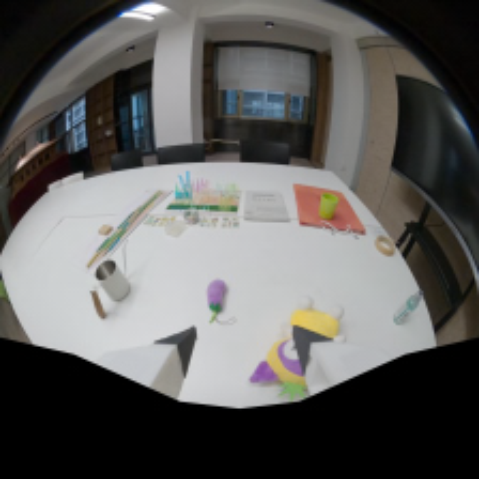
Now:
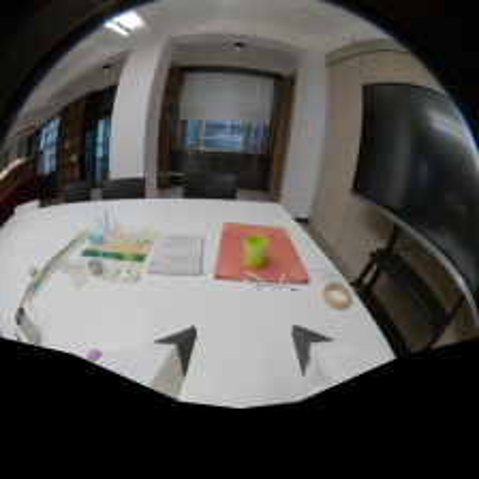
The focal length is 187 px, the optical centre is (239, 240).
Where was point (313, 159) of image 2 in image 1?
[354, 132]
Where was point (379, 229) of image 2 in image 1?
[413, 205]
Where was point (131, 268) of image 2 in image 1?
[227, 216]
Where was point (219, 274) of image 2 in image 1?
[303, 221]
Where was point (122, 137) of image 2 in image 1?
[167, 108]
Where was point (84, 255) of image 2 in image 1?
[171, 209]
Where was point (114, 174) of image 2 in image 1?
[160, 142]
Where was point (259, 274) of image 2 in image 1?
[332, 223]
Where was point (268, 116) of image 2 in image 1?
[307, 88]
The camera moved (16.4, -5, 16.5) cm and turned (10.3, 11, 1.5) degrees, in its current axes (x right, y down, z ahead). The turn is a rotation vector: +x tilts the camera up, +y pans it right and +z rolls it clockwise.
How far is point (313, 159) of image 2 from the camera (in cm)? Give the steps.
In image 1: (354, 132)
Lens distortion: too large to triangulate
Estimated depth ≈ 249.5 cm
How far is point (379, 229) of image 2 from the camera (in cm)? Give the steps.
In image 1: (413, 205)
Lens distortion: too large to triangulate
Estimated depth ≈ 144.2 cm
